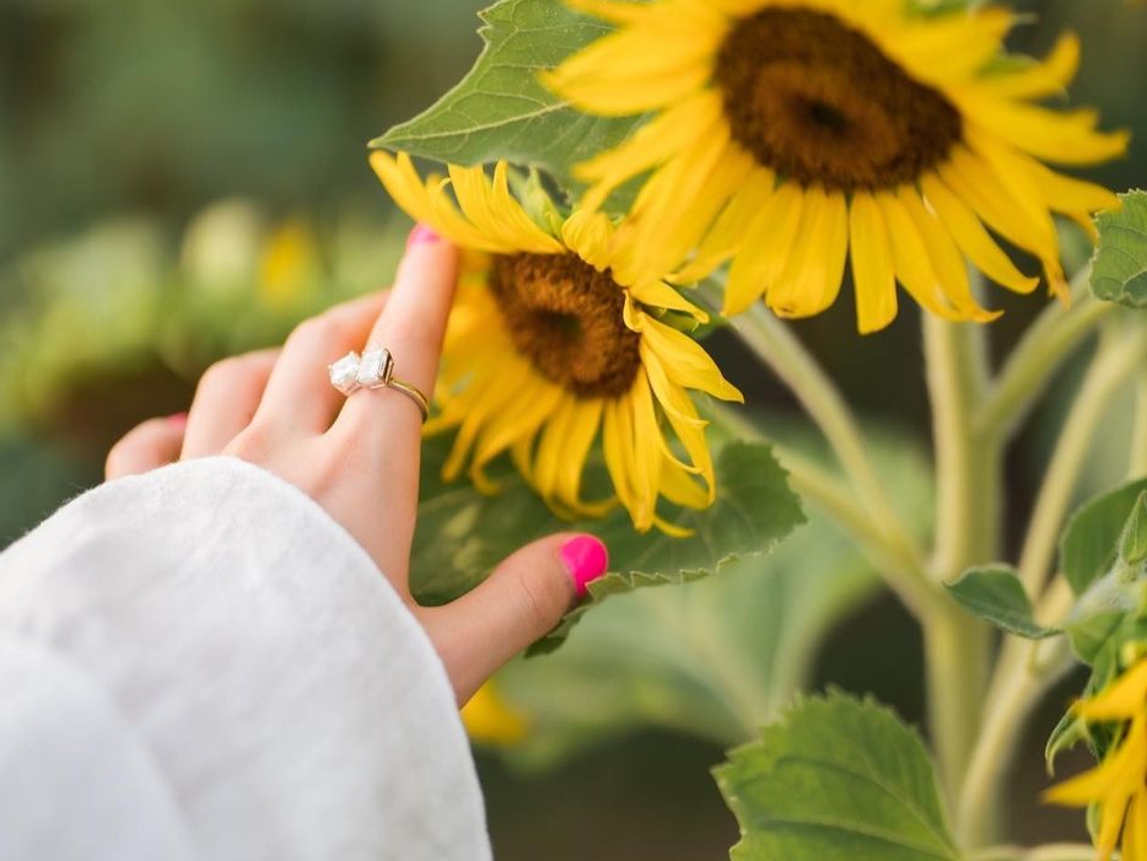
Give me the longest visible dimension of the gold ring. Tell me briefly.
Looks like 2.1 cm.

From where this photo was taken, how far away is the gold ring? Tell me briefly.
It's roughly 54.0 cm from the lens.

